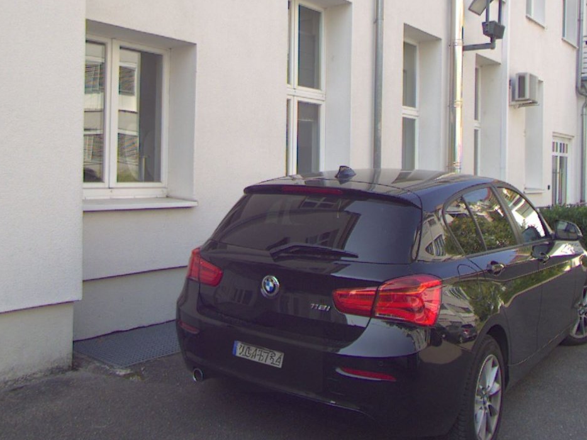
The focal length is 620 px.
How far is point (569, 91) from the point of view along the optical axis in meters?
17.0

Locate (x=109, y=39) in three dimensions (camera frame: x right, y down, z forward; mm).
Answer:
(-1680, -1581, 5415)

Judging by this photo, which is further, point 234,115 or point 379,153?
point 379,153

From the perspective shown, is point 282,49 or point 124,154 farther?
point 282,49

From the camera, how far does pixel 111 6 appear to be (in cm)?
491

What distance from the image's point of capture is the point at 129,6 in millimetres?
5062

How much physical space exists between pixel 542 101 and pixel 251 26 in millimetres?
10729

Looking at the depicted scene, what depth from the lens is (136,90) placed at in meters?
7.31

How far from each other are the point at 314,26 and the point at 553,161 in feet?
34.3

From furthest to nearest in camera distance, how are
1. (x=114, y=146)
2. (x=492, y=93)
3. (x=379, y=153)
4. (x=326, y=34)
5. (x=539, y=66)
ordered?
(x=539, y=66) → (x=492, y=93) → (x=379, y=153) → (x=326, y=34) → (x=114, y=146)

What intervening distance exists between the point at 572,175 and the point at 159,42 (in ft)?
47.7

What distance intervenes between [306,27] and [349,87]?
3.58ft

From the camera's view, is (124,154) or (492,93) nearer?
(124,154)

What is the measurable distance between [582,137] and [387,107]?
1038 centimetres

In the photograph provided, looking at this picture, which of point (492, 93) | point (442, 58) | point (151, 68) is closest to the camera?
point (151, 68)

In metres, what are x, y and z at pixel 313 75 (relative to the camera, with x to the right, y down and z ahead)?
(0.26, -1.85, 8.17)

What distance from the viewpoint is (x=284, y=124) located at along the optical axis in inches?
300

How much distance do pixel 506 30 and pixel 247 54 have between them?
27.4 feet

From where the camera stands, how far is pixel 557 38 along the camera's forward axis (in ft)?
52.0

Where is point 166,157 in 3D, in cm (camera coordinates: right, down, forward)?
(-126, -59, 598)

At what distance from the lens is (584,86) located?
17.0 m

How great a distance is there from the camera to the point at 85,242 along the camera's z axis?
16.1ft

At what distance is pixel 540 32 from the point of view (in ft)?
48.1
